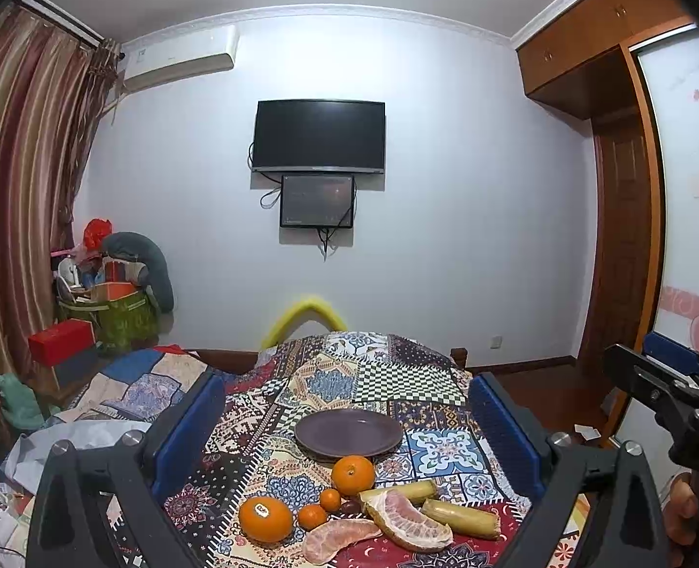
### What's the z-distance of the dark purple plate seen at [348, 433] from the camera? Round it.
Around 0.5 meters.

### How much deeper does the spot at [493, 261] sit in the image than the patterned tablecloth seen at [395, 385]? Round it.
Around 1.0 meters.

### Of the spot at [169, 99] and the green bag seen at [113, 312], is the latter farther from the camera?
No.

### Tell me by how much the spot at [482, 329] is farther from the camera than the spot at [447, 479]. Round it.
Around 1.5 meters.

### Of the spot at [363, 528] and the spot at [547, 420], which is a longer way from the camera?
The spot at [547, 420].

